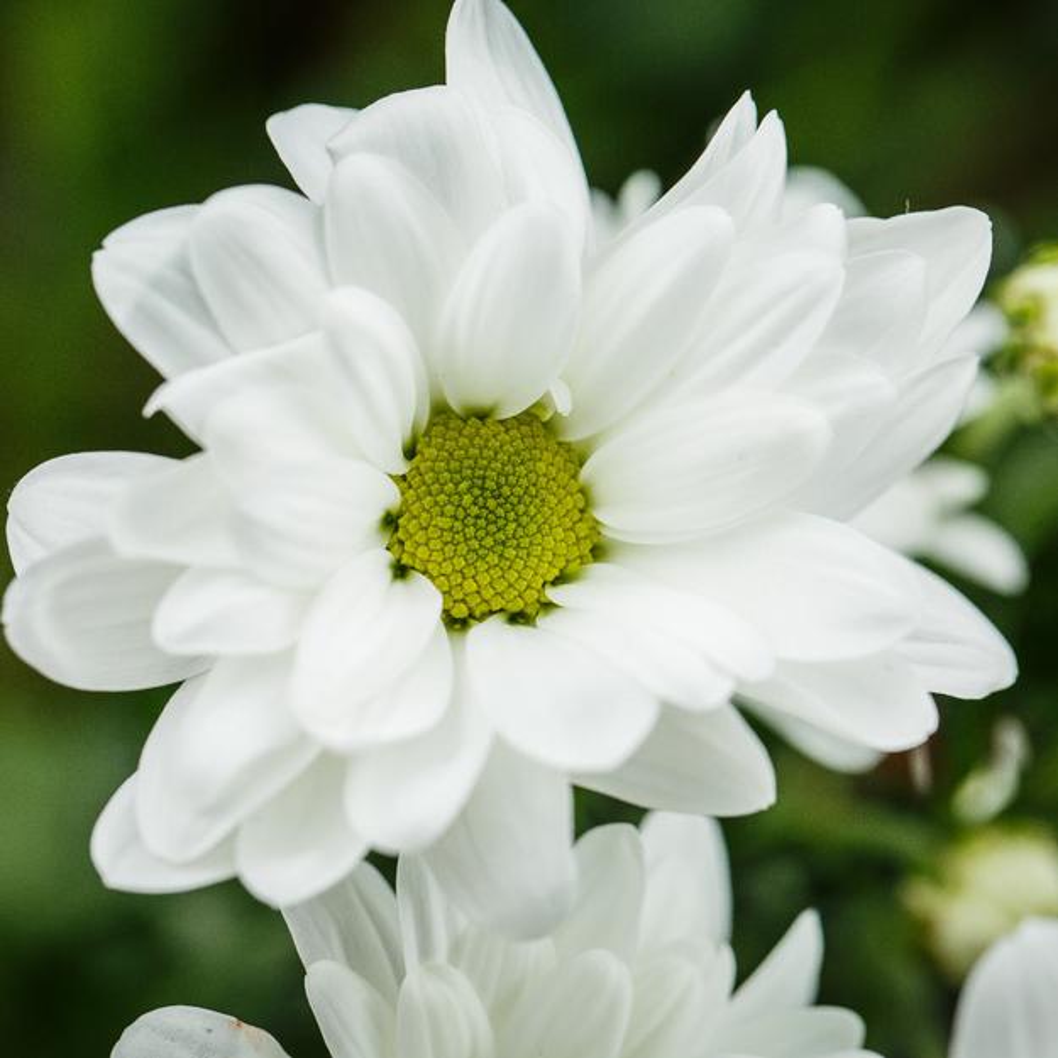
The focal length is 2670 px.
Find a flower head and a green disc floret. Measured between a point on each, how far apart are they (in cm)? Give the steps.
Flower head: pixel (545, 984), depth ~ 19.1 cm
Green disc floret: pixel (491, 515), depth ~ 18.5 cm
Gap in the image plane ~ 3.4 cm
Depth gap = 19.1 - 18.5 = 0.6 cm
Straight-line distance = sqrt(gap in the image plane**2 + depth gap**2) = sqrt(3.4**2 + 0.6**2) = 3.5 cm
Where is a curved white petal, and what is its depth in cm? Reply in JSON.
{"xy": [798, 586], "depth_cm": 17.4}
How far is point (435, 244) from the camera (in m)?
0.176
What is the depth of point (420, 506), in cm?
18.5
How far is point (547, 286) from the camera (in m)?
0.174
